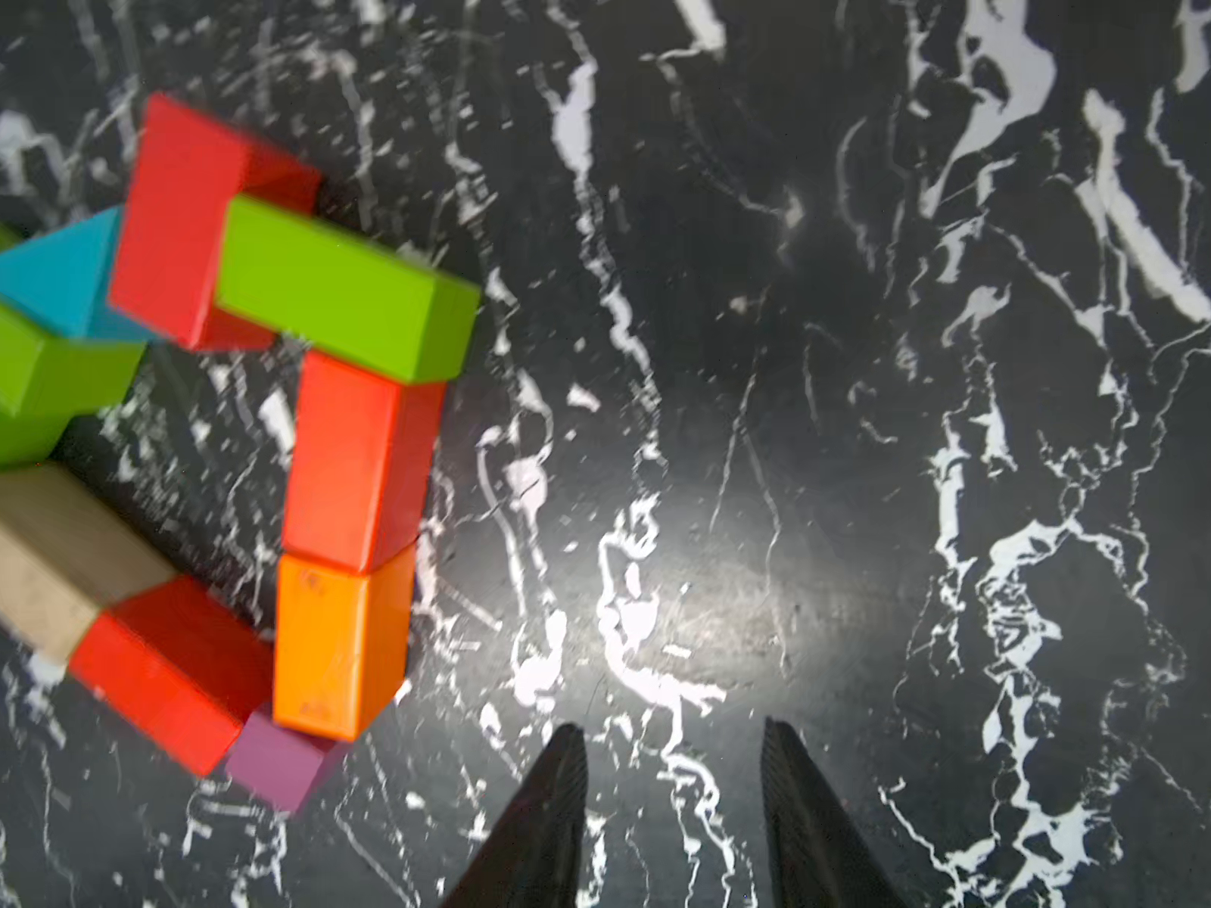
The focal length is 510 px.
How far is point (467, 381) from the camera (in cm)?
17.6
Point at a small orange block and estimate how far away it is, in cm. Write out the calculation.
Location: (342, 622)
Edges: (339, 738), (347, 572)
Size in pixels = √((347 - 339)² + (738 - 572)²) = 166 px
True size ≈ 5.8 cm
Distance = focal length · true size / size in pixels = 510 · 5.8 / 166 = 17.8 cm
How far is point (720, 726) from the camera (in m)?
0.197
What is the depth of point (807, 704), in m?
0.193
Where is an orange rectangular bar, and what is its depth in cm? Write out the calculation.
Location: (368, 421)
Edges: (339, 566), (376, 374)
Size in pixels = √((376 - 339)² + (566 - 374)²) = 196 px
True size ≈ 5.9 cm
Distance = focal length · true size / size in pixels = 510 · 5.9 / 196 = 15.4 cm
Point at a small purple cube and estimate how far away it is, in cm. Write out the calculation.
Location: (282, 761)
Edges: (240, 733), (321, 781)
Size in pixels = √((321 - 240)² + (781 - 733)²) = 94 px
True size ≈ 3.2 cm
Distance = focal length · true size / size in pixels = 510 · 3.2 / 94 = 17.4 cm
